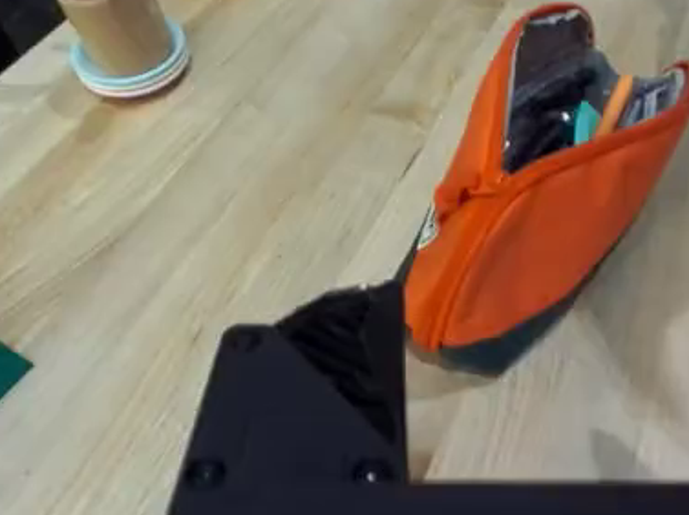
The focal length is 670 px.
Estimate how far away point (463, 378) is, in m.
0.354
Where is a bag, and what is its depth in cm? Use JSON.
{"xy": [545, 187], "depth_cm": 31.3}
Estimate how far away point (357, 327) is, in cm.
14.5
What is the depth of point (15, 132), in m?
0.460
